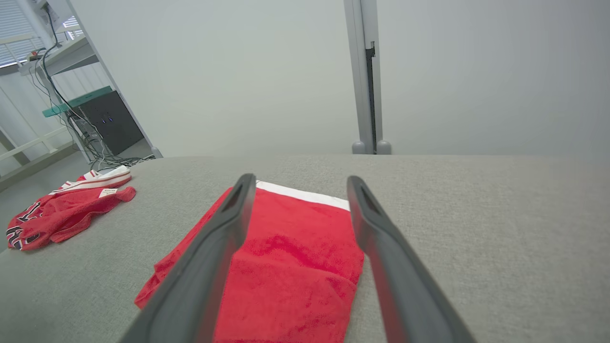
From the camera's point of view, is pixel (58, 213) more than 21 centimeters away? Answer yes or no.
yes
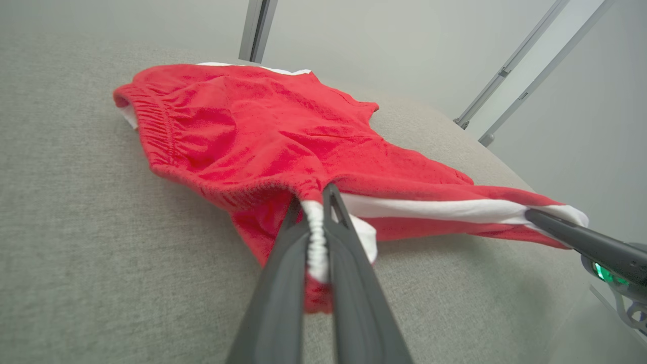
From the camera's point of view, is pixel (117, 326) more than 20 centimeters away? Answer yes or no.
no
